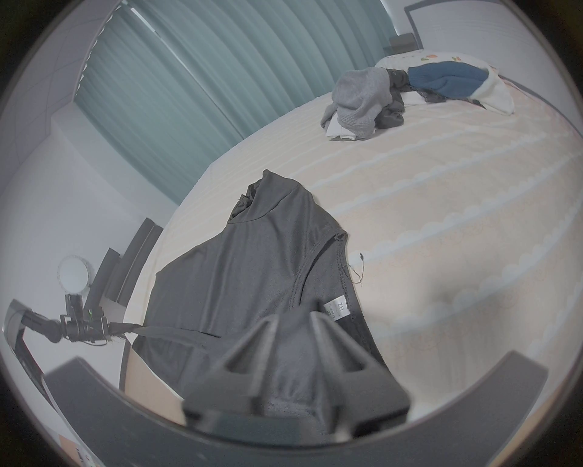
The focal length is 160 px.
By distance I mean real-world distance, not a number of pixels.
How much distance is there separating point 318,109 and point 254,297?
812 mm

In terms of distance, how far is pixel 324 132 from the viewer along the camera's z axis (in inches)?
15.68

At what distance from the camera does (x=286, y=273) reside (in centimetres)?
19.0

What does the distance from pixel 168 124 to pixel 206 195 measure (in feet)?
5.091

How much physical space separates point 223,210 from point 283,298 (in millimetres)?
352

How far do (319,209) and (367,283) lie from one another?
11.6 cm

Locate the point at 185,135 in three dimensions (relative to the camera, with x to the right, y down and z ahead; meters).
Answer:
(-1.185, -1.106, 1.384)

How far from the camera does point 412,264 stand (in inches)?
4.98

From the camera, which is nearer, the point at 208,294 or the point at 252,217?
the point at 208,294

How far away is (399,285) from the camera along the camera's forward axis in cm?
12.3

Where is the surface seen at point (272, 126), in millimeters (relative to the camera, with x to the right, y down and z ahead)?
(-126, -705, 914)

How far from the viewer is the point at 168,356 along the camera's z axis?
18.1 centimetres

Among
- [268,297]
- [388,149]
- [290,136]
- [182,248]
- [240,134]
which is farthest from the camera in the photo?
[240,134]

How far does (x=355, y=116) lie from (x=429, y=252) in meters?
0.272

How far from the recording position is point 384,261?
14.4 centimetres

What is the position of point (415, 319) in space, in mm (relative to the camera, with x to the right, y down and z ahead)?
(104, 71, 100)

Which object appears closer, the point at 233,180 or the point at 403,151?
the point at 403,151

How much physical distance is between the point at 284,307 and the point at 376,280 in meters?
0.102

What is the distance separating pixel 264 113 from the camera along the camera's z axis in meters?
1.210

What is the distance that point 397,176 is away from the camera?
18.9 cm

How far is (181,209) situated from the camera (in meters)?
0.868

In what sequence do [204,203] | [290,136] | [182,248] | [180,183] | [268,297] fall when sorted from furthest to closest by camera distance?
[180,183]
[204,203]
[290,136]
[182,248]
[268,297]

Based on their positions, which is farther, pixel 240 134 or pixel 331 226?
pixel 240 134
